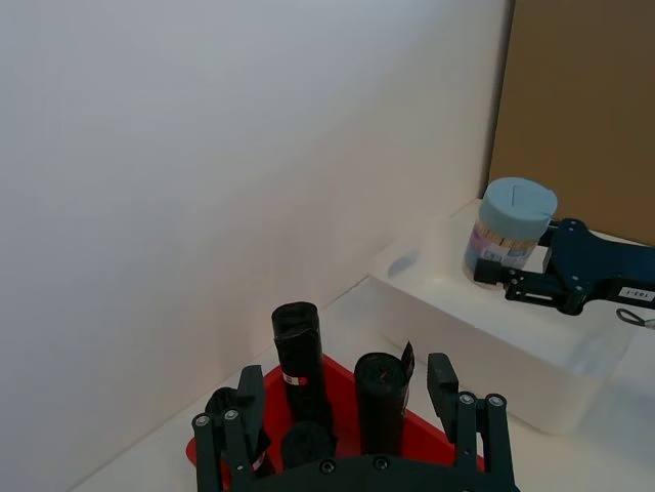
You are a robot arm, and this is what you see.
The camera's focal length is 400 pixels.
Operator: Depth reading at point column 29, row 269?
Robot: 13.4 inches
Operator: What's the camera depth reading for point column 501, row 456?
Robot: 5.5 inches
Operator: What's the camera depth reading for point column 57, row 52?
Robot: 12.1 inches
Operator: How far apart, point to point, are point column 13, row 354 and point column 501, row 456?
Robot: 15.8 inches
Operator: How far away from the viewer does point column 13, row 354 sit?
Robot: 13.9 inches
Operator: Is point column 512, row 108 or point column 50, row 432 the nearer one?
Robot: point column 50, row 432
Operator: How far is point column 50, row 432 located from point column 210, row 209?
Robot: 10.7 inches
